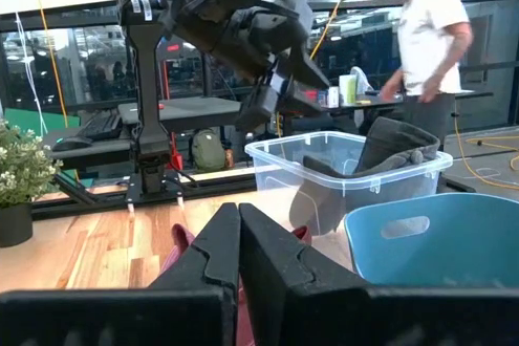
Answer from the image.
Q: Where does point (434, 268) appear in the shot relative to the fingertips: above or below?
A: Below
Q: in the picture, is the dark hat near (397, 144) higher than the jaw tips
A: Yes
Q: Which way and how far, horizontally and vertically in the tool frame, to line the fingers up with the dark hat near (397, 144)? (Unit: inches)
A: Right: 9.8 in and down: 3.6 in
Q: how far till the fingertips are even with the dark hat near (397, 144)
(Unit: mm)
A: ~347 mm
